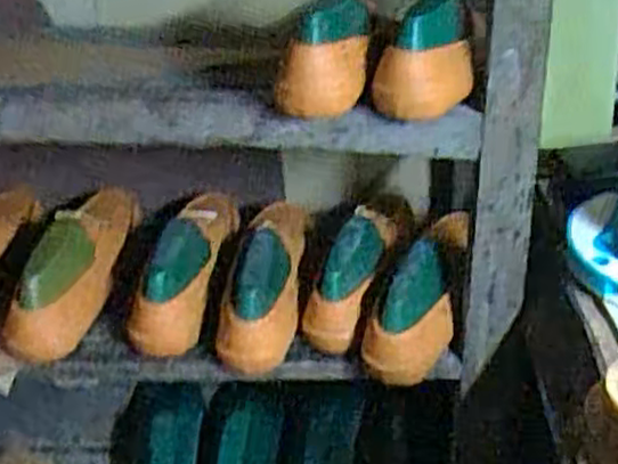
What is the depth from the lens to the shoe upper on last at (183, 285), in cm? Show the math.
Edge pixels: (211, 192), (152, 357)
Physical size parallel to the image plane ~ 20.2 cm
Apparent size = sqrt((211 - 152)**2 + (357 - 192)**2) = 175 px
Focal length ~ 820 px
Depth = focal length * physical size / apparent size = 820 * 20.2 / 175 = 94.7 cm
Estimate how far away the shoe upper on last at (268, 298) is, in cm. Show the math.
Edge pixels: (275, 202), (251, 376)
Physical size parallel to the image plane ~ 19.6 cm
Apparent size = sqrt((275 - 251)**2 + (376 - 202)**2) = 176 px
Depth = focal length * physical size / apparent size = 820 * 19.6 / 176 = 91.3 cm
